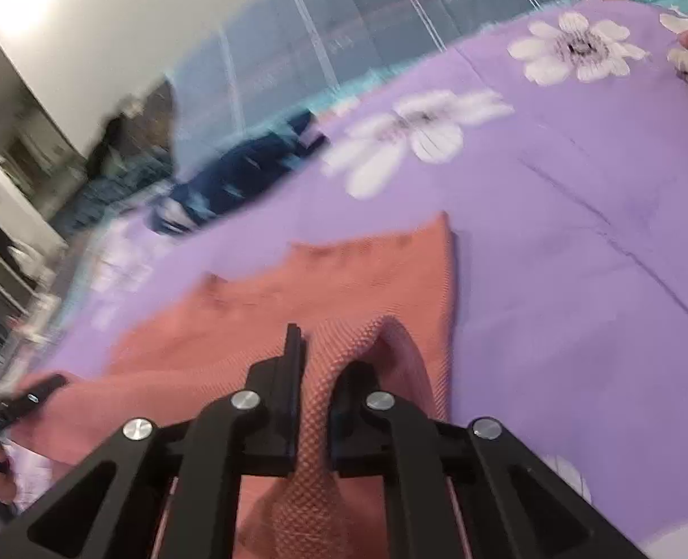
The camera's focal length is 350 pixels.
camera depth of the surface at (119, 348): 0.360 m
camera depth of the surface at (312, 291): 0.274 m
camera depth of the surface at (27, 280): 2.719 m
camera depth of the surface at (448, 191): 0.254 m
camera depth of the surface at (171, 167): 1.133 m
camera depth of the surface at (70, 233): 1.090 m
